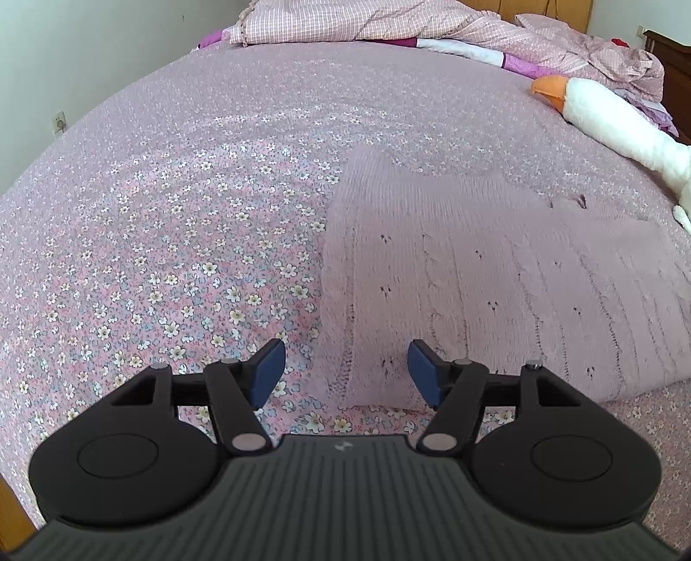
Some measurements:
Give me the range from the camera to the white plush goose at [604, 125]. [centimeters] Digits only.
45.8
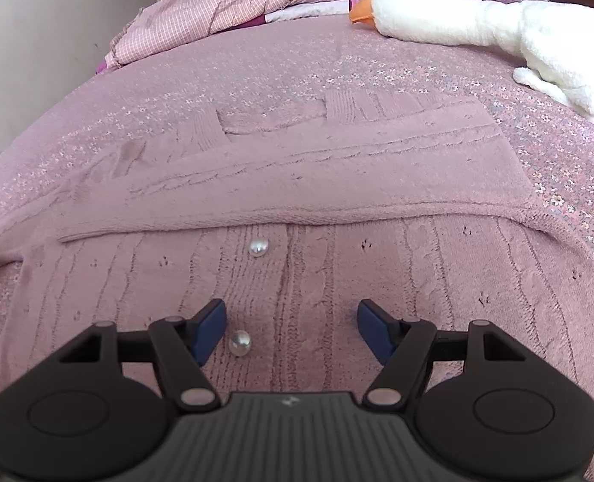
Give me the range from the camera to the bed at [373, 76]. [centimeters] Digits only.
39.1
